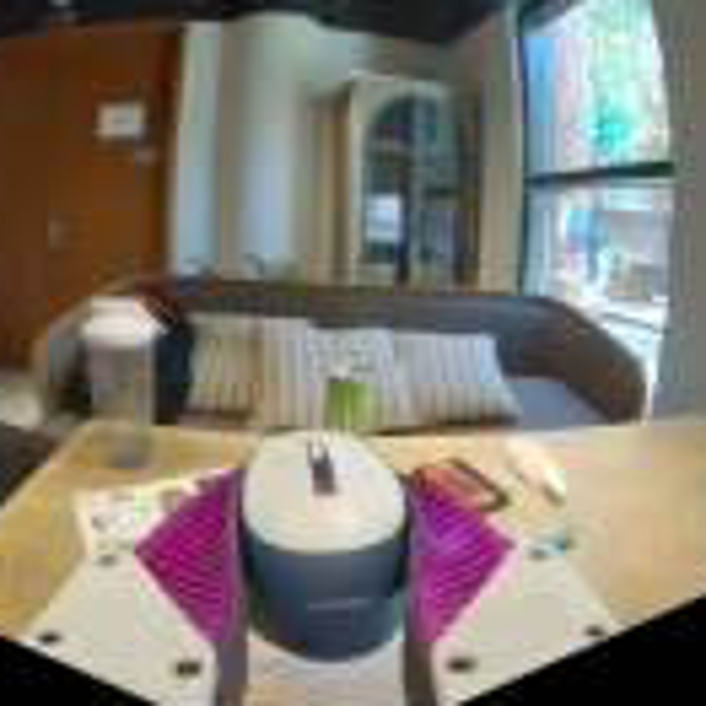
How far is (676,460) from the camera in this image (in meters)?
0.62

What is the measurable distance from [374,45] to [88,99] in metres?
2.13

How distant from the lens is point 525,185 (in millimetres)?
2512

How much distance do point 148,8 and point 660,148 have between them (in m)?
3.31

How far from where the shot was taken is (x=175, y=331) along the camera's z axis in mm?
1460

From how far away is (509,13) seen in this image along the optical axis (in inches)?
87.65

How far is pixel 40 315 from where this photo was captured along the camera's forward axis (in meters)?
2.83

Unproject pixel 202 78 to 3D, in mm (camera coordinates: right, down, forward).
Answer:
(-990, -1828, 2657)

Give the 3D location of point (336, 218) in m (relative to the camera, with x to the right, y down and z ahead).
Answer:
(-0.095, -0.851, 2.911)

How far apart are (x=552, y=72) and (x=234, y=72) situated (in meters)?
2.04

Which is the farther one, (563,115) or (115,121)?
(115,121)

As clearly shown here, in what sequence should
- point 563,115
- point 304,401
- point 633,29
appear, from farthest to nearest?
point 563,115
point 633,29
point 304,401

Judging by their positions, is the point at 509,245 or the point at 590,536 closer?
the point at 590,536

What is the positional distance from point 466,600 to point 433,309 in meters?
1.61

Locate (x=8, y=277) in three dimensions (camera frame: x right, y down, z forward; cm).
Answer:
(-247.2, -47.5, 270.2)

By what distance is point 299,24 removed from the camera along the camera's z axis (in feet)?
8.57

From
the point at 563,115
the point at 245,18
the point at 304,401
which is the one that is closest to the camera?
the point at 304,401

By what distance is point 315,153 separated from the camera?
9.755 ft

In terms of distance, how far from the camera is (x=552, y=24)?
6.759 feet

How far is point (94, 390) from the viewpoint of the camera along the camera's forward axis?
528 mm

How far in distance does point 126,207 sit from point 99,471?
2808 mm

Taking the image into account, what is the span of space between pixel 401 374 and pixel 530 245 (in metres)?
1.58

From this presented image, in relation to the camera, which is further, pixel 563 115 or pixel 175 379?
pixel 563 115
